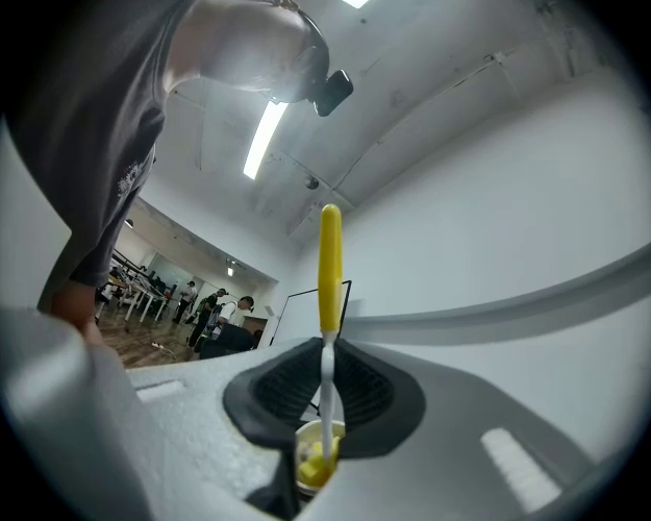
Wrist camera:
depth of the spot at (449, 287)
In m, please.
0.74 m

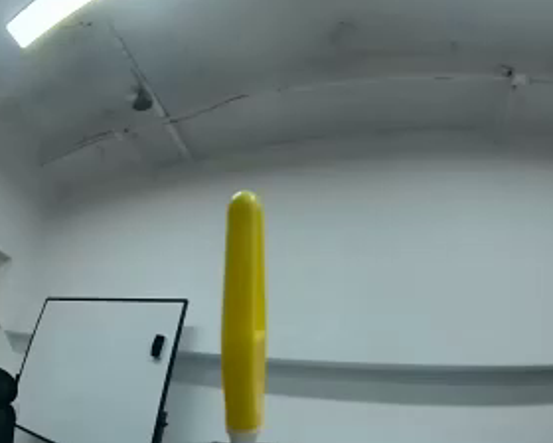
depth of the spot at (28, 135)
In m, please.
2.64 m

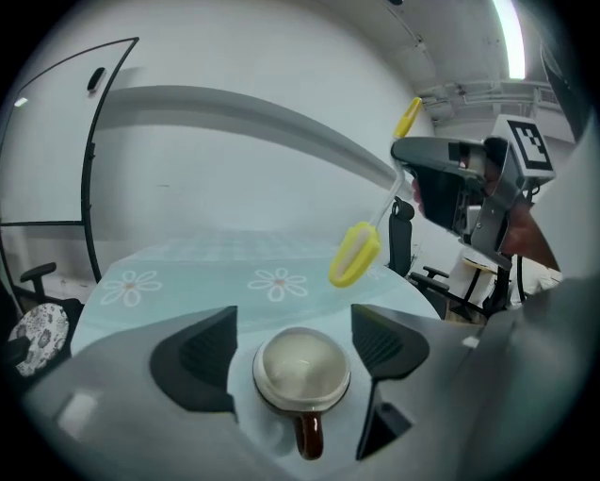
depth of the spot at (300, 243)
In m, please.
0.77 m

